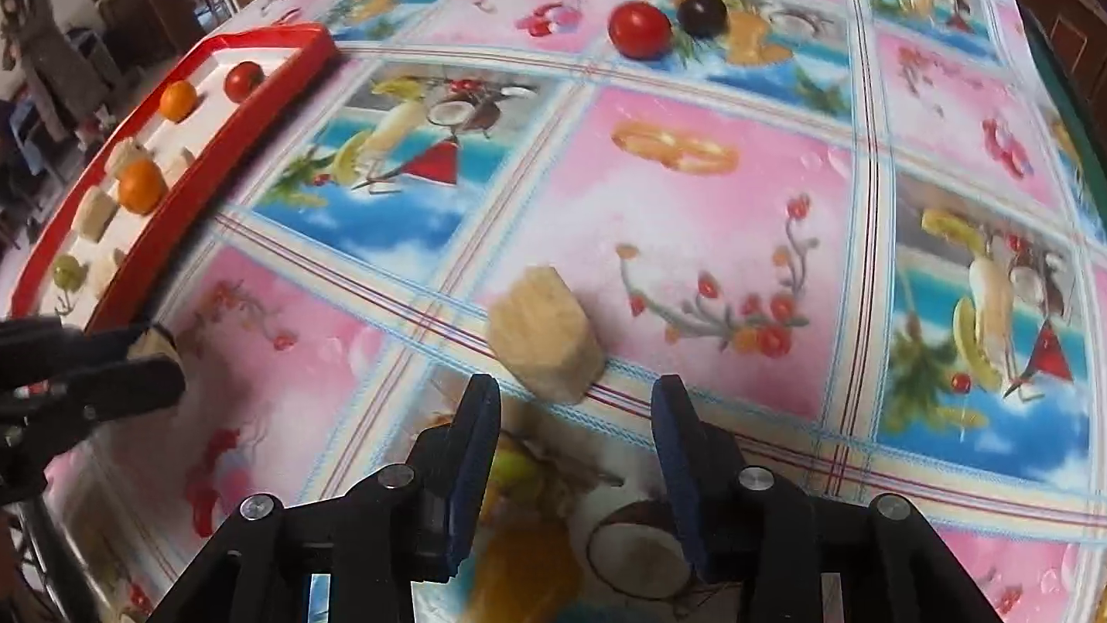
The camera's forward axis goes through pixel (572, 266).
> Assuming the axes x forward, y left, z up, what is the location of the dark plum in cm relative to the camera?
[22.5, -7.3, 13.6]
